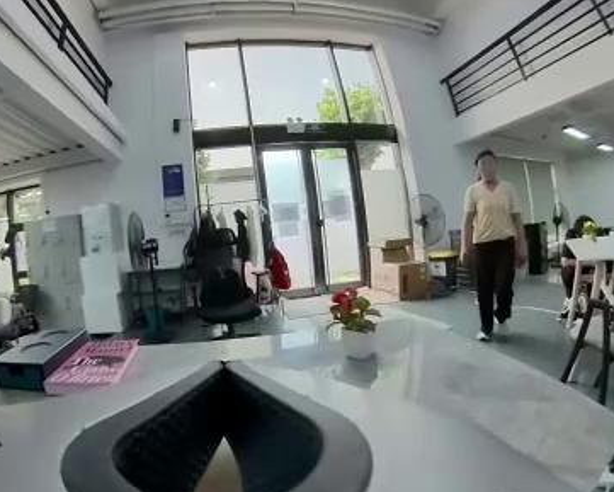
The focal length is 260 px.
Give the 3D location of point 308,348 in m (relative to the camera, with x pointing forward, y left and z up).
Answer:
(0.638, -0.012, -0.258)

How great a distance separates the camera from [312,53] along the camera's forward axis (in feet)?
12.85

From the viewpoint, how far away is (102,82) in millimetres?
2382

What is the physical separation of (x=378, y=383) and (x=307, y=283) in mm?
3440

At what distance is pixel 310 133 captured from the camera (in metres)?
3.81

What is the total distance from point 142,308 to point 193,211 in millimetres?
1460

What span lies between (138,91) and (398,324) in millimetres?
4104

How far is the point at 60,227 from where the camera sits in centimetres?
214.9

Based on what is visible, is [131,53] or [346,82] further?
[346,82]

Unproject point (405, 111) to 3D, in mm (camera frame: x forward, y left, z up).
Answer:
(4134, -1771, 2225)

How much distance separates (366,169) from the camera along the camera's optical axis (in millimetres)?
4185

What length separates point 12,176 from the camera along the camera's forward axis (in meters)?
2.02

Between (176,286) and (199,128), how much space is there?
2.31m

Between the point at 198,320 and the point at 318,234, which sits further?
the point at 318,234

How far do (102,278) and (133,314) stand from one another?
2.144 feet

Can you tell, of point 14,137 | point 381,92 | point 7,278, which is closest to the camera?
point 14,137

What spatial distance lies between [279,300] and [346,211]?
5.632 ft

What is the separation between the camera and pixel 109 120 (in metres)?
2.16

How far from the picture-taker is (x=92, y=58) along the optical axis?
6.450 ft

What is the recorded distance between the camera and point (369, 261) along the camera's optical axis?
4092 millimetres

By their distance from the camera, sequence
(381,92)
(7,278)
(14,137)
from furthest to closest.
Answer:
(381,92), (7,278), (14,137)

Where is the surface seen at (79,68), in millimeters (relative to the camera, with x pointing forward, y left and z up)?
(1762, 2451, 2089)

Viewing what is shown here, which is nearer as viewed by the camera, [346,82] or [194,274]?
[194,274]
